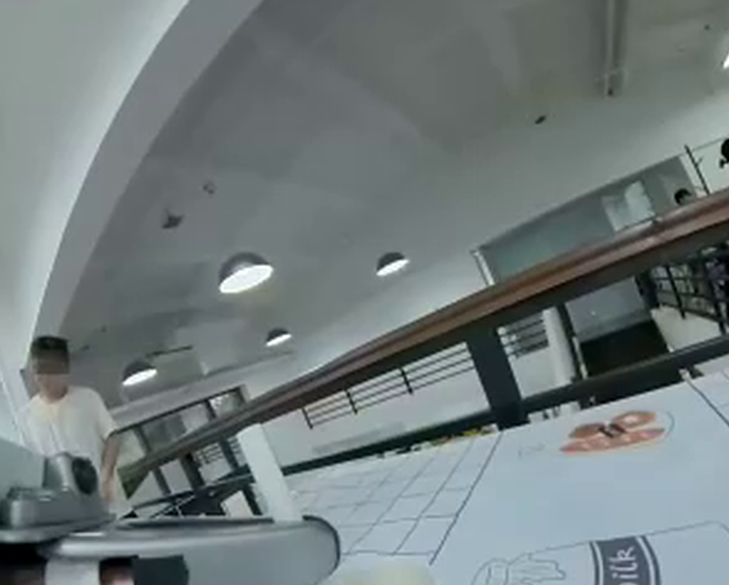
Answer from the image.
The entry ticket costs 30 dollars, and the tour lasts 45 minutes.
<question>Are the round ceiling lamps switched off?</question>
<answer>No, the round ceiling lamps are lit.</answer>
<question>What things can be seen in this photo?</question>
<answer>There are hanging lamps, a person, railings, a white surface with printed drawings, and part of a grey device.</answer>
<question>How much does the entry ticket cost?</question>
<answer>The entry ticket costs 30 dollars.</answer>
<question>Work out how far the spot at pixel column 504, row 137 is from the camera's viewpoint.</question>
<answer>The camera is 432.0 centimeters from the spot at pixel column 504, row 137.</answer>
<question>what depth is the spot at pixel column 112, row 135 at</question>
<answer>It's roughly 123.7 centimeters from the lens.</answer>
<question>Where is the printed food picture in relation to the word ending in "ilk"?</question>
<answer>The food picture is above the word, on the same white printed surface.</answer>
<question>Estimate depth: the point near column 616, row 583.</question>
<answer>Depth: 16.4 centimeters.</answer>
